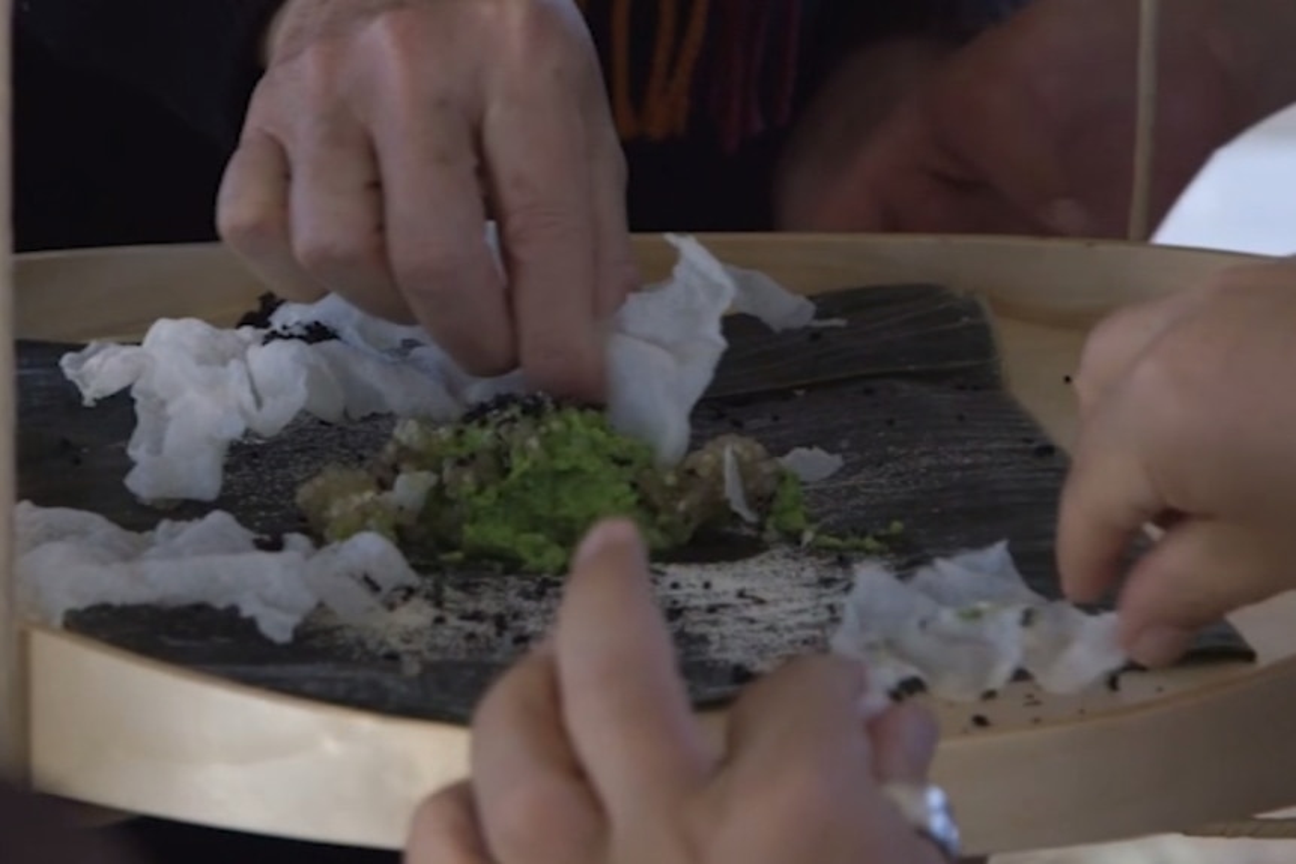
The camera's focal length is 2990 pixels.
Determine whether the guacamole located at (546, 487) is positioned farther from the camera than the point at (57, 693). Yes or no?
Yes.
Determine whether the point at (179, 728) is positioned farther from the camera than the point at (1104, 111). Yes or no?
No.
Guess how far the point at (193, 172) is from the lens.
Around 105.5 centimeters.
